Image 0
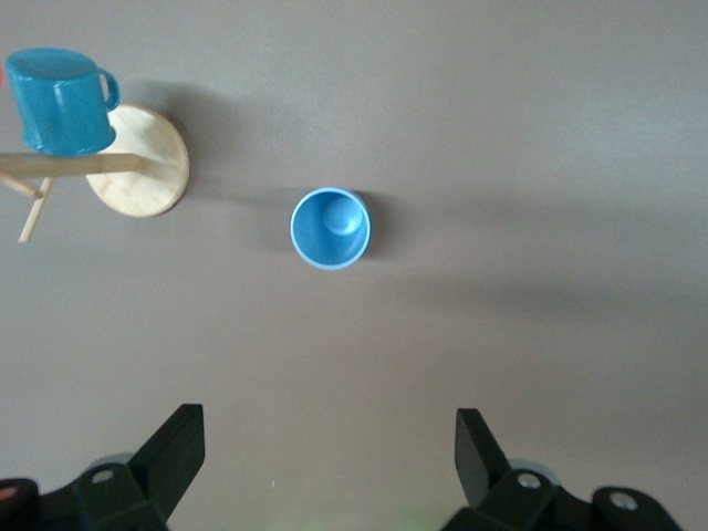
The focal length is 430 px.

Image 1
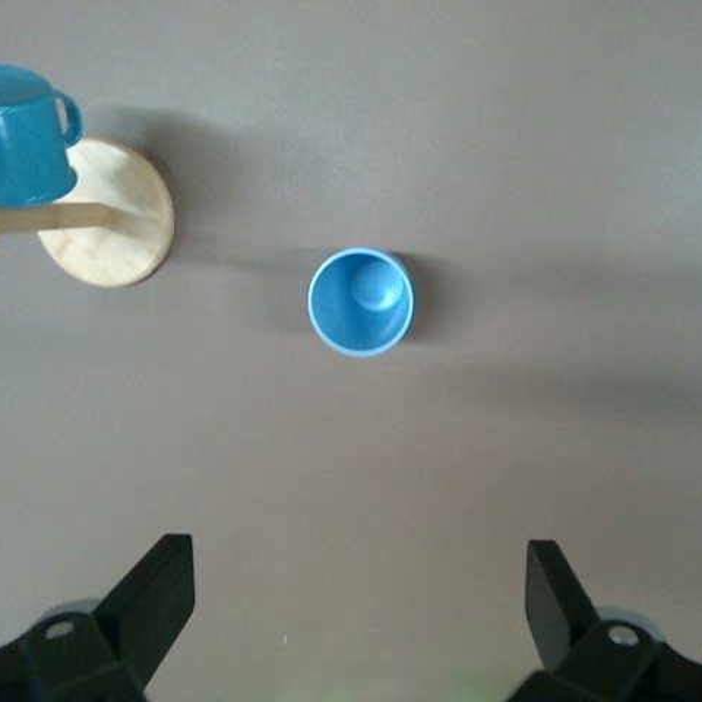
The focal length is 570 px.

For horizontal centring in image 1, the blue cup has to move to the right.
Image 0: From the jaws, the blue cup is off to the left as seen in the photo.
